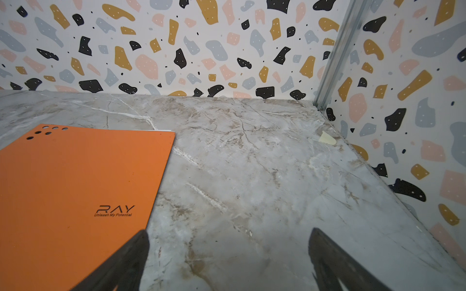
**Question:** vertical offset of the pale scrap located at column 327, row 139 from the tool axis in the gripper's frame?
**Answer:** 5 cm down.

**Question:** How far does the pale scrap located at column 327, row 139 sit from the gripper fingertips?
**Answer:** Approx. 31 cm.

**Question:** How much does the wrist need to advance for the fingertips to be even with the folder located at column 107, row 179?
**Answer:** Approx. 12 cm.

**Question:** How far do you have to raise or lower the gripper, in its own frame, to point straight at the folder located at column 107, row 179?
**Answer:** 6 cm down.

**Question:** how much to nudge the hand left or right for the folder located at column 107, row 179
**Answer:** 17 cm to the left.

